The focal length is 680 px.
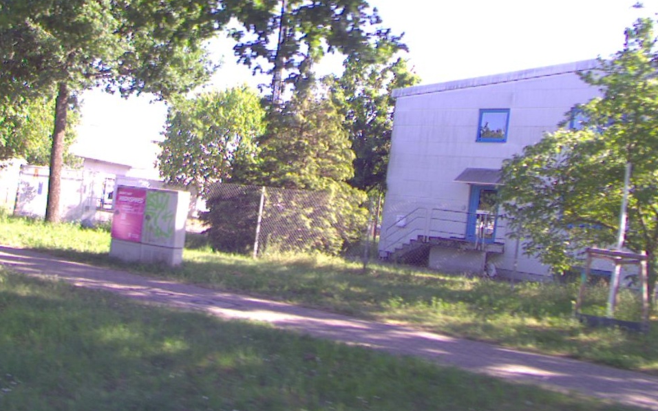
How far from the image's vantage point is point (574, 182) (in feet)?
51.7

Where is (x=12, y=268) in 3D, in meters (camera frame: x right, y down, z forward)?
(-4.89, 0.93, 9.99)

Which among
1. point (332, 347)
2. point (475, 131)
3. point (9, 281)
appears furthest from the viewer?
point (475, 131)

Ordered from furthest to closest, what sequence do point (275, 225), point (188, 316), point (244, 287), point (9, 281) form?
point (275, 225)
point (244, 287)
point (9, 281)
point (188, 316)

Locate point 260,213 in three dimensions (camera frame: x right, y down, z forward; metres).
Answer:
(-1.75, 0.20, 16.97)

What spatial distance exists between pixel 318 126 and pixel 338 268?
4.66 m

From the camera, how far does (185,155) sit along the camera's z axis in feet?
159

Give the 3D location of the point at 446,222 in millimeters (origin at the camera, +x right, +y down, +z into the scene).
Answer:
(4442, 617, 26899)

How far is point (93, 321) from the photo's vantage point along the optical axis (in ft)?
21.4

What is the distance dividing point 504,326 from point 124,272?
245 inches

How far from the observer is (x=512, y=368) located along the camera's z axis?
749cm

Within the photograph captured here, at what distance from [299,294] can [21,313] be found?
514cm

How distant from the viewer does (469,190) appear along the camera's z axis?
26514 millimetres

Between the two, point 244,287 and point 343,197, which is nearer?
point 244,287

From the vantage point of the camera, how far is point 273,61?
22.0ft

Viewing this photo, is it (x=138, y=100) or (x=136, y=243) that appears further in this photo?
(x=136, y=243)

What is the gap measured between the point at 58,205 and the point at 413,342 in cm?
1116

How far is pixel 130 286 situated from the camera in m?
9.90

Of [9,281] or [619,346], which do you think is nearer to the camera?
[9,281]

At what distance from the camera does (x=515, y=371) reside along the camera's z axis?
24.3ft

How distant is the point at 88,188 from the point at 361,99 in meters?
13.2

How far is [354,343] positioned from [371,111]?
24882 millimetres

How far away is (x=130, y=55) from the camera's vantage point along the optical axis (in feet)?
52.5
